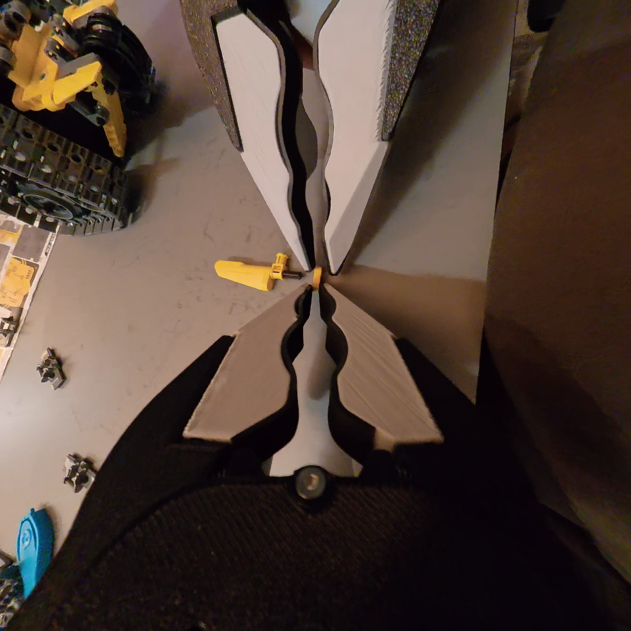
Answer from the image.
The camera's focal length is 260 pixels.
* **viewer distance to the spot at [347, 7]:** 83 mm.
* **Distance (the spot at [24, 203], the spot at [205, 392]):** 281 mm.
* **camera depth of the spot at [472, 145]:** 142 mm.
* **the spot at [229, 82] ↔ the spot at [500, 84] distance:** 142 mm.
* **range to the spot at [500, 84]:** 142 mm.
